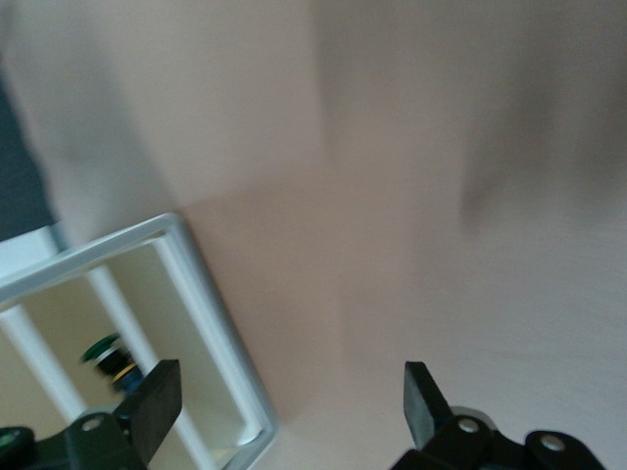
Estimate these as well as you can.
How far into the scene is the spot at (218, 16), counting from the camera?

The distance between the lens and the spot at (218, 16) is 9.6 inches.

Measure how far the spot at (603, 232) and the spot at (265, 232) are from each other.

The estimated distance from the spot at (265, 232) to the spot at (603, 232) is 8.7 inches.

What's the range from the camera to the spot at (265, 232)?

Measured from the camera, the spot at (265, 232) is 12.1 inches away.

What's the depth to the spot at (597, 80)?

The spot at (597, 80) has a depth from the camera of 5.4 inches.

